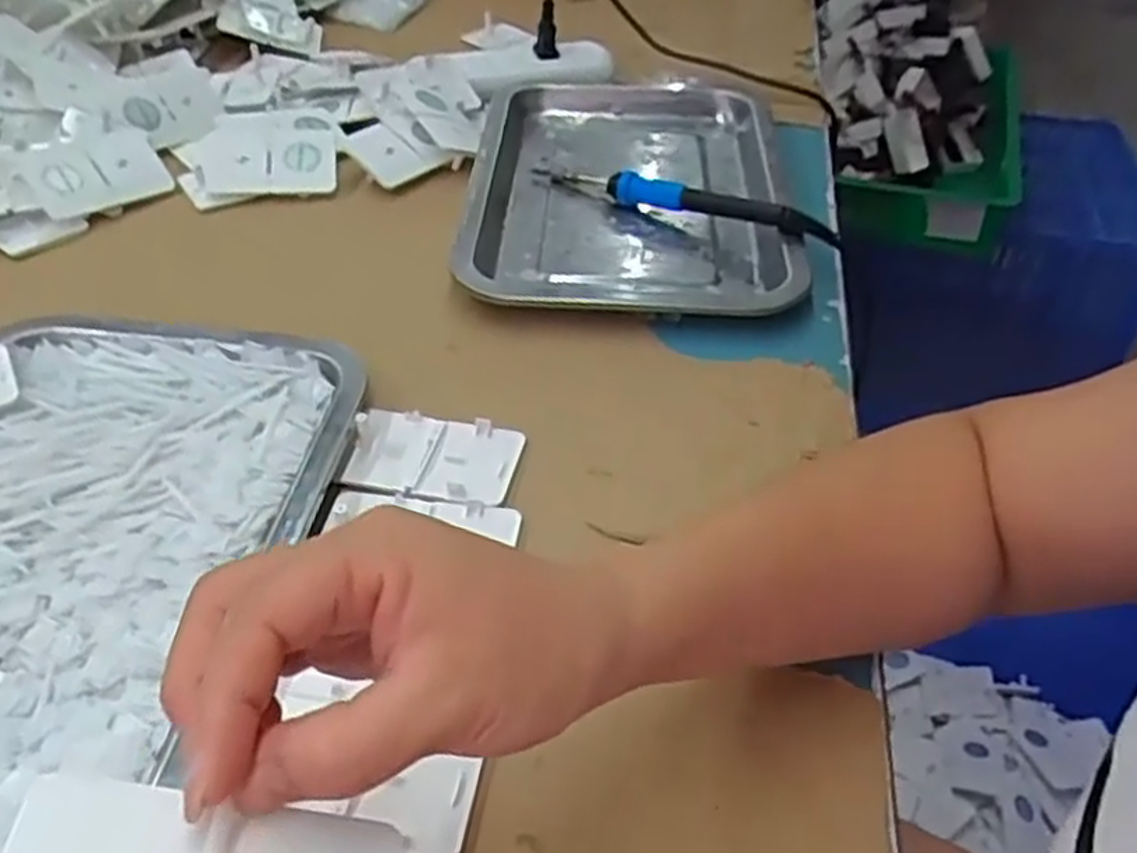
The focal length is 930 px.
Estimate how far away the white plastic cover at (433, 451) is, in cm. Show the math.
Opposite edges: (353, 448), (517, 468)
Real size: about 7.9 cm
Size in pixels = sqrt((517 - 353)^2 + (468 - 448)^2) = 165 px
Depth = focal length * real size / size in pixels = 930 * 7.9 / 165 = 44.5 cm
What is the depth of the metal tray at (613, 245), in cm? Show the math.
Opposite edges: (452, 247), (806, 247)
Real size: about 24.2 cm
Size in pixels = 806 - 452 = 354 px
Depth = focal length * real size / size in pixels = 930 * 24.2 / 354 = 63.6 cm
